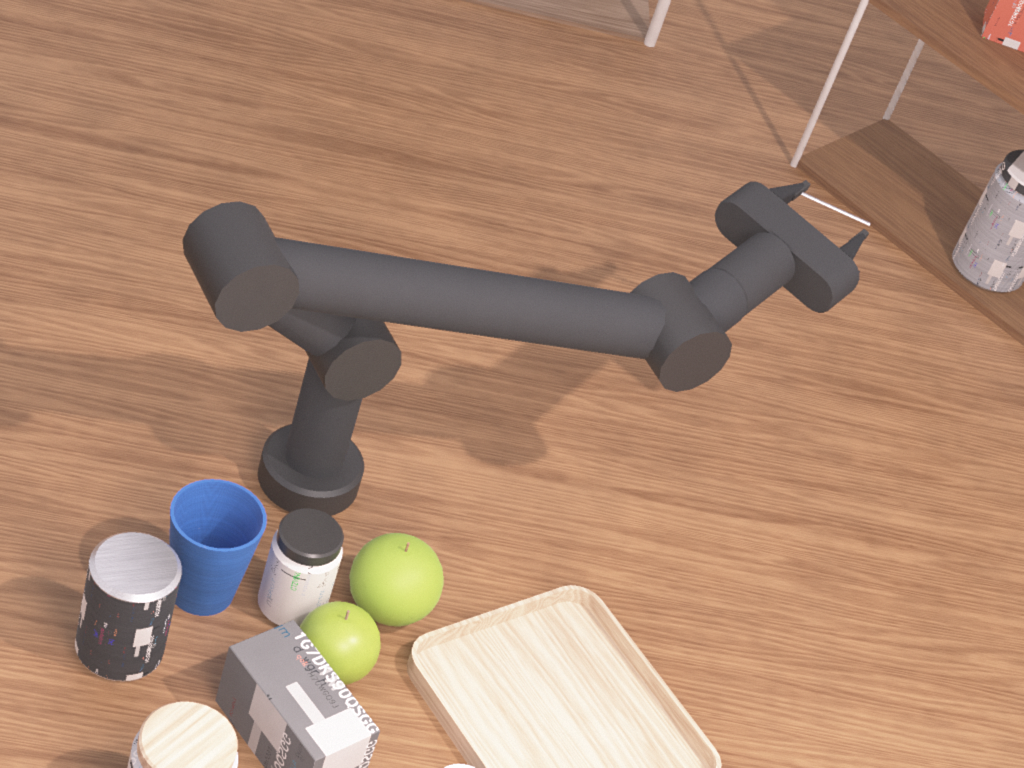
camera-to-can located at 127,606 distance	1.7 m.
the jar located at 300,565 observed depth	1.8 m.
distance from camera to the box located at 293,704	1.7 m.
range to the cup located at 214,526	1.8 m.
